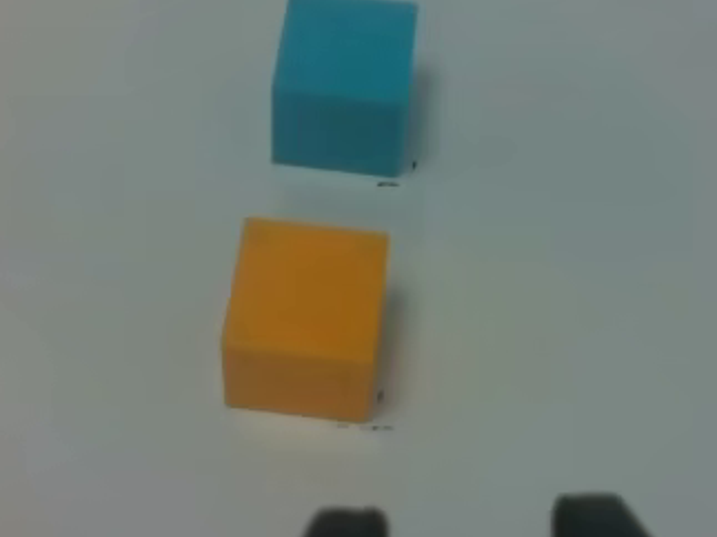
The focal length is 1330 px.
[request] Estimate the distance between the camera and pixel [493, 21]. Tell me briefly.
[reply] About 46.1 centimeters.
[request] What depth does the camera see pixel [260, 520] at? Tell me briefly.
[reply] About 36.1 centimeters from the camera.
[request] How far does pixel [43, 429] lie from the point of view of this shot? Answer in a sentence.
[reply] It's roughly 37.3 centimeters from the lens.
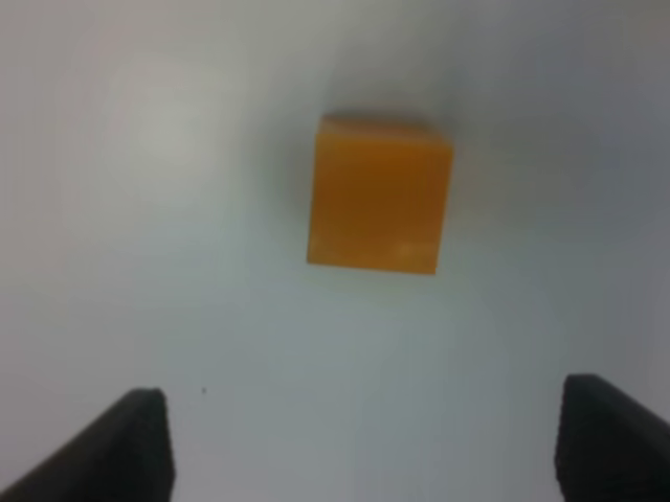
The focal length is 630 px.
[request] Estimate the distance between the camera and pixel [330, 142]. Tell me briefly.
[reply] About 18.2 centimeters.
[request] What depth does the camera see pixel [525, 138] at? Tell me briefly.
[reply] About 21.8 centimeters from the camera.
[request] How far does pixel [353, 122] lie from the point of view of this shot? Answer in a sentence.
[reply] It's roughly 21.3 centimeters from the lens.
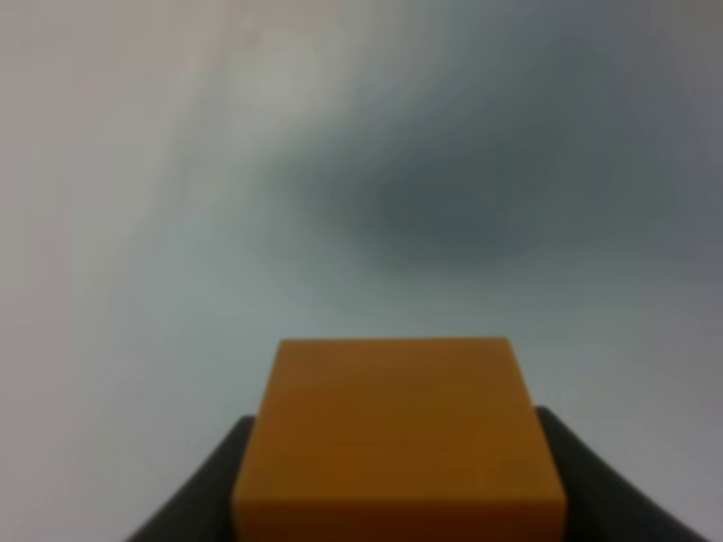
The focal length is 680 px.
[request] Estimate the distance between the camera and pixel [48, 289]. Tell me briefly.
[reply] About 21.9 centimeters.
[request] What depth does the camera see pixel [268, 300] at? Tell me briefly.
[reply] About 21.5 centimeters from the camera.
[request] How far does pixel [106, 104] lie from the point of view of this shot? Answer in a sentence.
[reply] It's roughly 20.0 centimeters from the lens.
